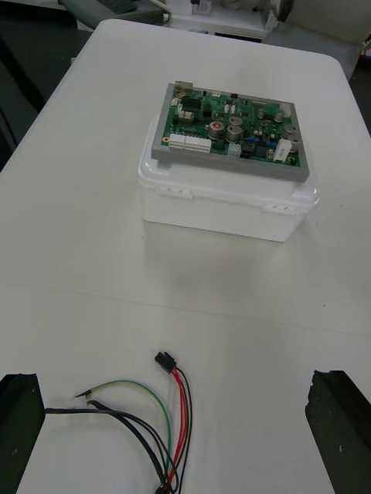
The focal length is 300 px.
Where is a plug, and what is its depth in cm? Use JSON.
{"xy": [163, 360], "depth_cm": 35.7}
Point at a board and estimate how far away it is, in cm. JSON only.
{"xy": [229, 130], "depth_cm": 37.8}
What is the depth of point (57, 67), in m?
2.04
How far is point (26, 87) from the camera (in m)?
1.86
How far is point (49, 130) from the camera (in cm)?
59.2
